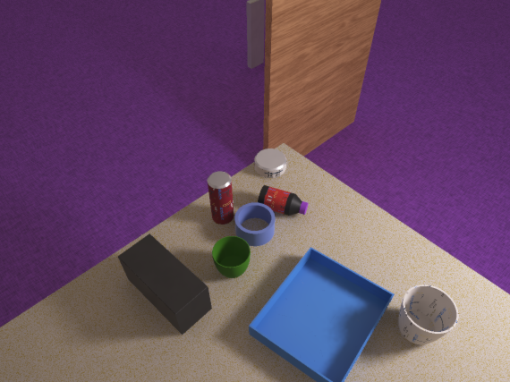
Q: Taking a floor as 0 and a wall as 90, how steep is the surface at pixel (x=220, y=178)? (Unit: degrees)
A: 0 deg
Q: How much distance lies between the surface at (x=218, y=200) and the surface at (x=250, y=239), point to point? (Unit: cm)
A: 11.3 cm
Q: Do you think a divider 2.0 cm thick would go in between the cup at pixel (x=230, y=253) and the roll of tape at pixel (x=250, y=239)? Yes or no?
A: Yes
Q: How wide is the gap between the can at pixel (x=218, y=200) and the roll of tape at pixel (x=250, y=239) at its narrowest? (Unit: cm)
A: 1.5 cm
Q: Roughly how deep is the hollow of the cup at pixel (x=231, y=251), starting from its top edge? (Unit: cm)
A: 5.8 cm
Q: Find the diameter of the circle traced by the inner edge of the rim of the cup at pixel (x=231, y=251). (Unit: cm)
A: 7.7 cm
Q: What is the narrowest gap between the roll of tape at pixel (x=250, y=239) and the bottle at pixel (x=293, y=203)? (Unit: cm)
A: 1.2 cm
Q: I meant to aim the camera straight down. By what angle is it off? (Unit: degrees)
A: 43 deg
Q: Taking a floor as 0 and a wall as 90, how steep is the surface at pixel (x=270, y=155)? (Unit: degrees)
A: 0 deg
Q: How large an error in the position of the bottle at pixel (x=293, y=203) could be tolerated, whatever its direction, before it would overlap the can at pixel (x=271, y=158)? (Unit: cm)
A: 5.9 cm
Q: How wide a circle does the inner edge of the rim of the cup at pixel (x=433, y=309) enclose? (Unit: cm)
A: 9.2 cm
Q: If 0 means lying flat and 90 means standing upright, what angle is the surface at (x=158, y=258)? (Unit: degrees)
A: 0 deg
